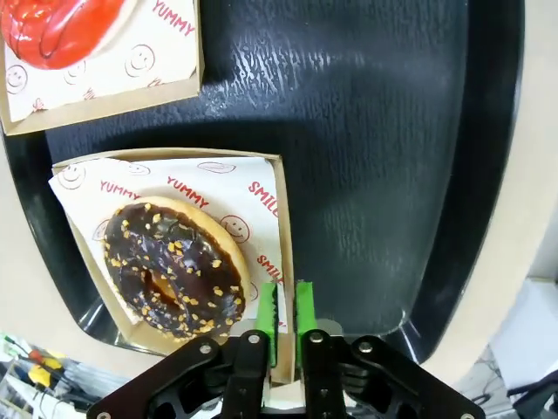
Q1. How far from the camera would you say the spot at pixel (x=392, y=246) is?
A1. approximately 18 centimeters

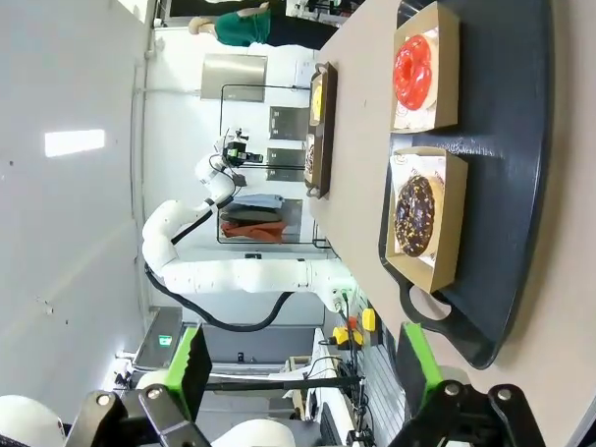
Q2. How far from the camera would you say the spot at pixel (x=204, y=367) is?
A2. approximately 12 centimeters

